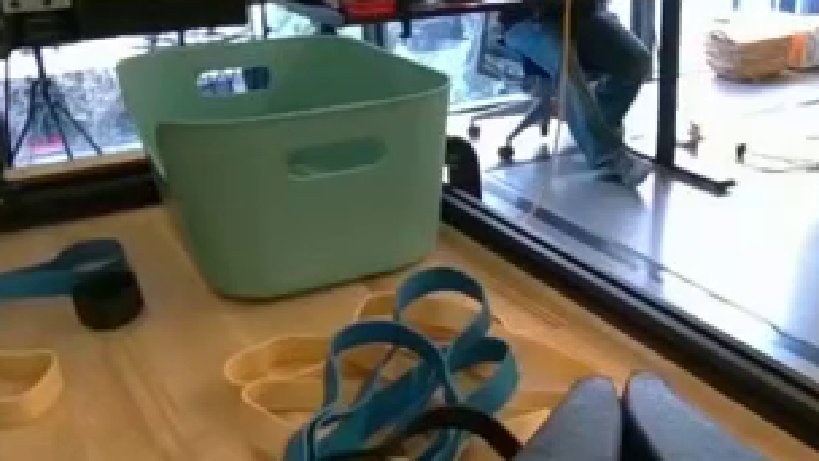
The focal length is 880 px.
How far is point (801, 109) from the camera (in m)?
4.37
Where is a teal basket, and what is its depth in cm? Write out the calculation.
Pixel: (289, 125)
Opposite edges: (157, 177), (441, 155)
Span in the image = sqrt((441 - 157)^2 + (177 - 155)^2) = 285 px
True span ≈ 16.9 cm
Distance from the camera = focal length * true span / span in the image = 880 * 16.9 / 285 = 52.2 cm
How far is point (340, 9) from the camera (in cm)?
249.6
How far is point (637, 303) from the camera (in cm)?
49.9
